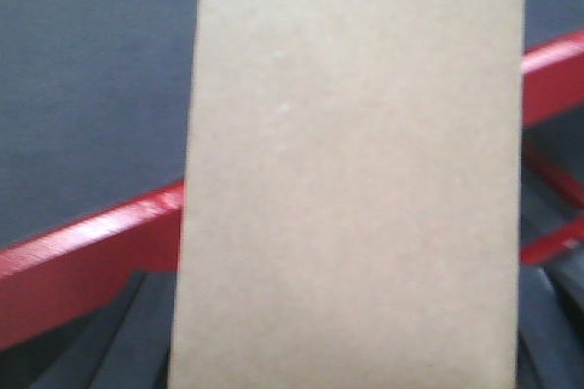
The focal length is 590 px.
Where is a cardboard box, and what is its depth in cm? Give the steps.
Pixel: (347, 154)
Edges: (187, 161), (519, 169)
Size in the image = sqrt((519 - 187)**2 + (169 - 161)**2) = 332 px
True size ~ 4.7 cm
Depth = focal length * true size / size in the image = 590 * 4.7 / 332 = 8.4 cm
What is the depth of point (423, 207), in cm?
8.3
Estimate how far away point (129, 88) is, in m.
0.672
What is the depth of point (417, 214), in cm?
8.3
